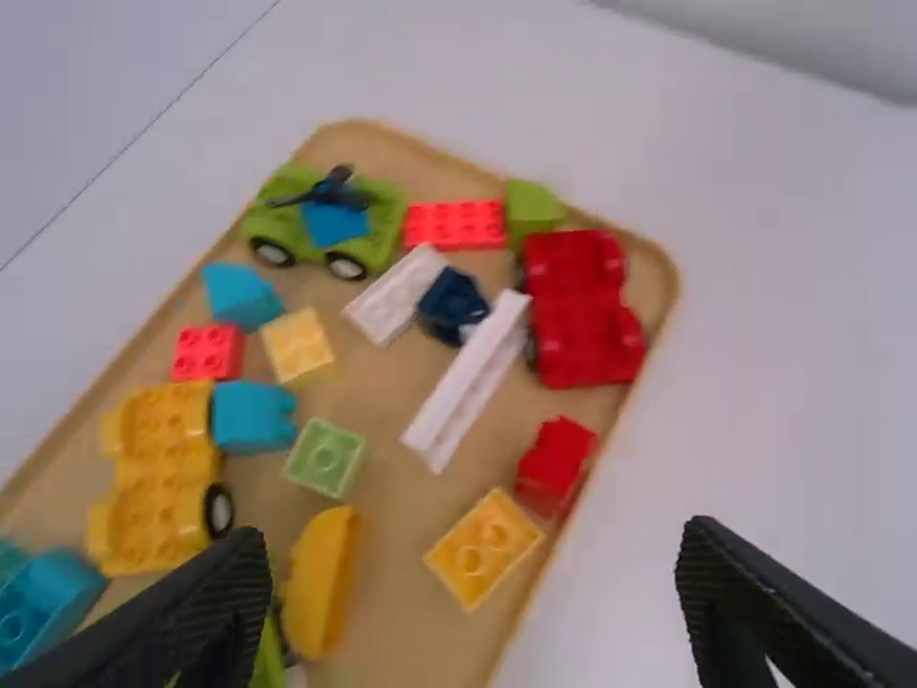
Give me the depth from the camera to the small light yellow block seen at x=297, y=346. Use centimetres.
About 31.4 centimetres

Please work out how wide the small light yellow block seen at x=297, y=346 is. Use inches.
About 1.4 inches

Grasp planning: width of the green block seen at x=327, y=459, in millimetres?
About 36 millimetres

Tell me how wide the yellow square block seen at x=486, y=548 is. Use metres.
About 0.033 metres

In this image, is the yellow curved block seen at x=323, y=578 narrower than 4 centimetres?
Yep

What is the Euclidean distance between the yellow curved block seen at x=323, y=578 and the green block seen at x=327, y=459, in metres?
About 0.060 metres

